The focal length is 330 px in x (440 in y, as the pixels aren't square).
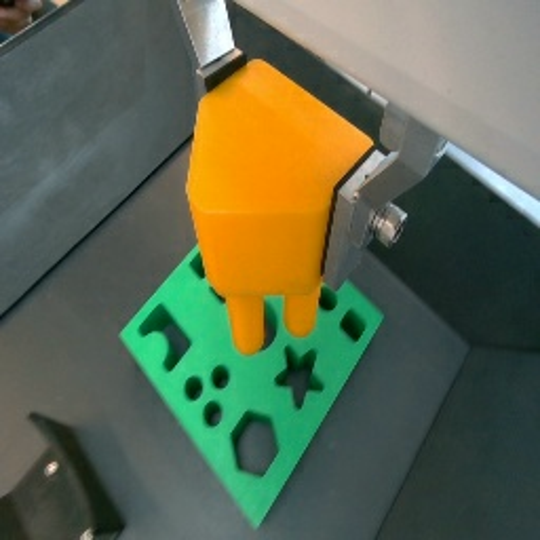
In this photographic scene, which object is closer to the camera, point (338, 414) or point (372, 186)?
point (372, 186)

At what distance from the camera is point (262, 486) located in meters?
0.339

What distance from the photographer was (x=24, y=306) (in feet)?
1.537

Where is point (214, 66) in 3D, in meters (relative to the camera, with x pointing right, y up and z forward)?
(-0.021, 0.064, 0.138)

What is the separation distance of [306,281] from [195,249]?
32.4cm

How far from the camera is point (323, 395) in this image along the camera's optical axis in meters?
0.371

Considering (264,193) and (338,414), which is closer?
(264,193)

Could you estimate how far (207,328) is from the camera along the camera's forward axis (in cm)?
40.2

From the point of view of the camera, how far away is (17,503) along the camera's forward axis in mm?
375

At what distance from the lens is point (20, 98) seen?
456 mm

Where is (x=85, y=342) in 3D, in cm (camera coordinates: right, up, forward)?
(-24.5, -7.5, 44.9)

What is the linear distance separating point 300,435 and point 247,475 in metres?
0.064

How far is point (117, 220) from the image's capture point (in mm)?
519

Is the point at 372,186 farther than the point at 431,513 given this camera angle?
No

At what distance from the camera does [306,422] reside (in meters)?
0.360

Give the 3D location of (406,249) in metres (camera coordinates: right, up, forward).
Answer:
(0.195, 0.020, 0.449)

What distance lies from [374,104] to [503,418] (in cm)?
30.5

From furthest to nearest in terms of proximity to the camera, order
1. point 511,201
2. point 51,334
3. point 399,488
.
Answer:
1. point 51,334
2. point 399,488
3. point 511,201

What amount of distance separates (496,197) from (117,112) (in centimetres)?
52.2

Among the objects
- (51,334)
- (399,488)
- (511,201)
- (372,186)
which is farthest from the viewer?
(51,334)

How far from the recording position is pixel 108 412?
416 mm

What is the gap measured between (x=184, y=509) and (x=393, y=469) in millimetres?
247

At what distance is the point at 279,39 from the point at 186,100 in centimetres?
19.2
